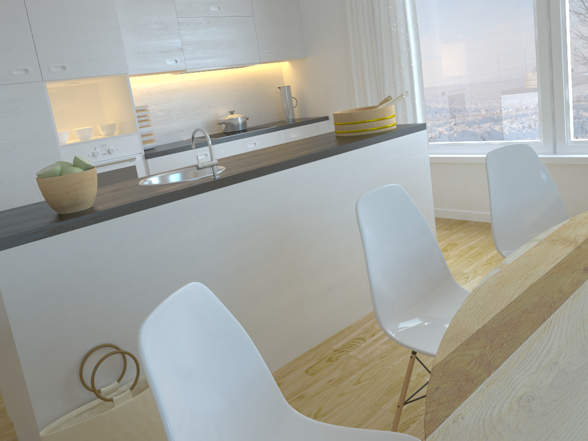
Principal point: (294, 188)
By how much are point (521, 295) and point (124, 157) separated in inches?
123

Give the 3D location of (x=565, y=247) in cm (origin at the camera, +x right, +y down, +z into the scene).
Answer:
(77, 17, 144)

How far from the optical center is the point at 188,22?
4217mm

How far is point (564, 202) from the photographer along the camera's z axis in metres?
3.62

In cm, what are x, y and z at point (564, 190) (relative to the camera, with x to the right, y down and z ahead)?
(192, 1, 360)

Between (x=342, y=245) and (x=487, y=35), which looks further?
(x=487, y=35)

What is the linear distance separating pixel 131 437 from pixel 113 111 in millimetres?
2825

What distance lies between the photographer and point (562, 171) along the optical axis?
11.7ft

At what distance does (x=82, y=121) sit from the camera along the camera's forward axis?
4054 mm

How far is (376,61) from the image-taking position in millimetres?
4409

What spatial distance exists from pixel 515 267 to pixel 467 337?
0.40 metres

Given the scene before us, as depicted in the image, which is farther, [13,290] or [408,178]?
[408,178]

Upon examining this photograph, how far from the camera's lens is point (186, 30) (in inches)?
166

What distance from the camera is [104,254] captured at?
5.92ft

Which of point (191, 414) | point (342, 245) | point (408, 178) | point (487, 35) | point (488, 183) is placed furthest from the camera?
point (487, 35)

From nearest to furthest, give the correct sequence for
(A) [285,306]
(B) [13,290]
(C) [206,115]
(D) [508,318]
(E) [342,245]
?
(D) [508,318]
(B) [13,290]
(A) [285,306]
(E) [342,245]
(C) [206,115]

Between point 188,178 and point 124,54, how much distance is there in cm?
159

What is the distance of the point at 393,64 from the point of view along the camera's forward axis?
168 inches

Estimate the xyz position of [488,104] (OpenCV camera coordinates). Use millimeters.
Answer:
(1515, -655, 3950)

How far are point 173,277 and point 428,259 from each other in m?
0.97

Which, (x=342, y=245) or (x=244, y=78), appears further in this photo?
(x=244, y=78)

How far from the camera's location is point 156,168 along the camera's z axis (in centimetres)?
387

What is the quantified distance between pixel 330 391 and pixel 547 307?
1.27m
